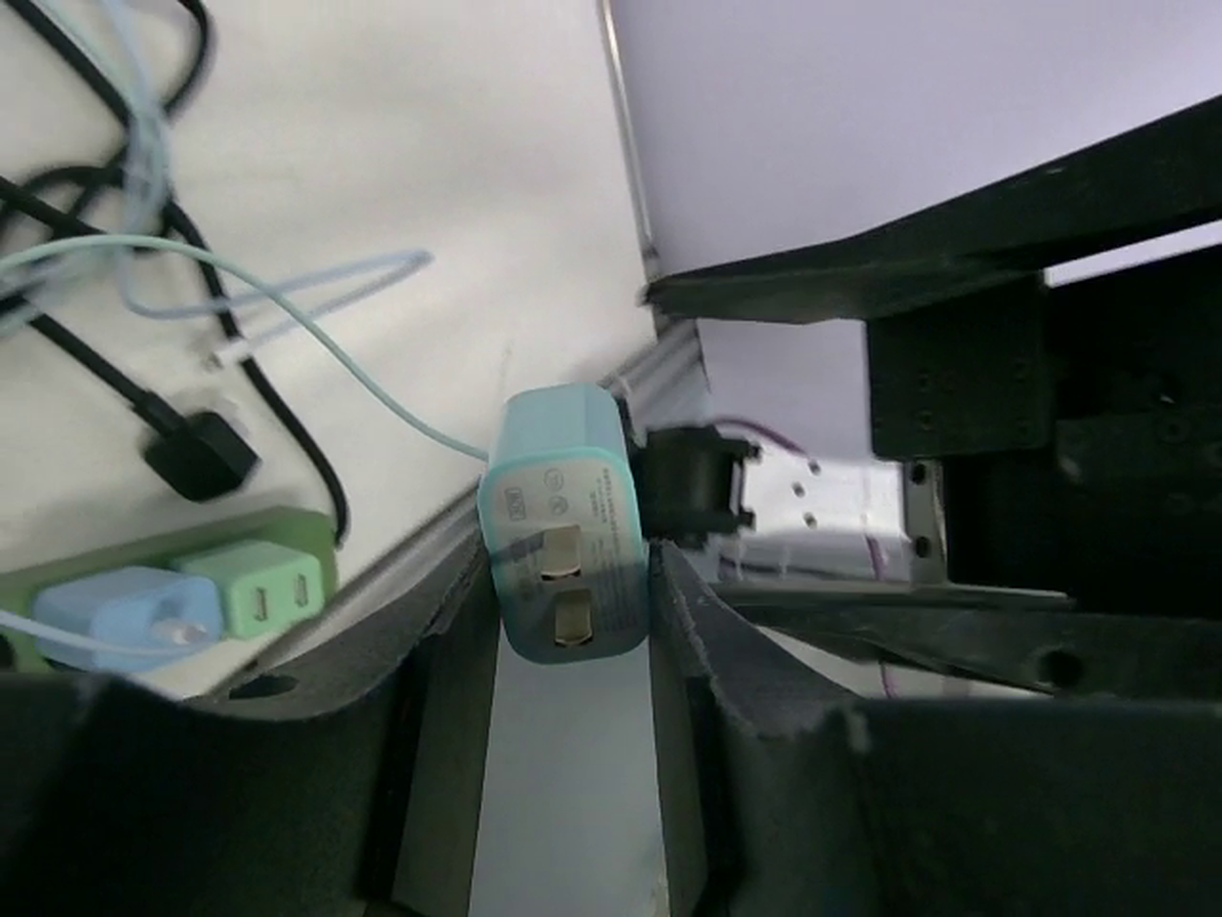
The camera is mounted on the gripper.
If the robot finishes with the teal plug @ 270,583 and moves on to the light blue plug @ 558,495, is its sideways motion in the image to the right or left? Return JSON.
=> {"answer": "right"}
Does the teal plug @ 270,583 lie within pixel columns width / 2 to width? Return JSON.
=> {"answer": "no"}
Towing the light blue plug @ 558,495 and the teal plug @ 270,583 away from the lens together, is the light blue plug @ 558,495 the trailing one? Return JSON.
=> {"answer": "yes"}
